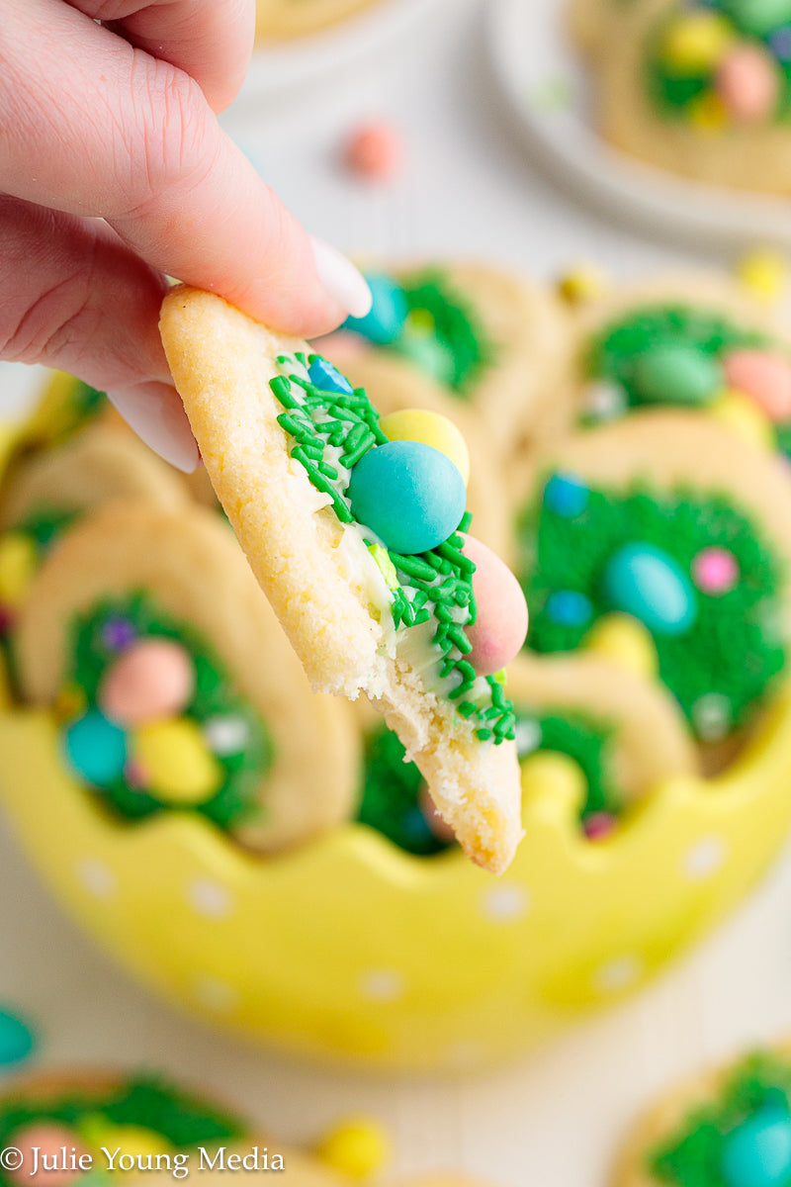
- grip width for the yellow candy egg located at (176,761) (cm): 1.3
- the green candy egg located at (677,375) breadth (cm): 1.1
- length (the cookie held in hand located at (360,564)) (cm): 6.6
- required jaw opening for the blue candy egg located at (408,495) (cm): 1.2
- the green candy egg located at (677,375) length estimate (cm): 1.8
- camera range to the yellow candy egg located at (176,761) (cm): 30.6
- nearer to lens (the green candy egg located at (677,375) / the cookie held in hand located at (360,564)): cookie held in hand
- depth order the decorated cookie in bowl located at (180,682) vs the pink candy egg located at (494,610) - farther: decorated cookie in bowl
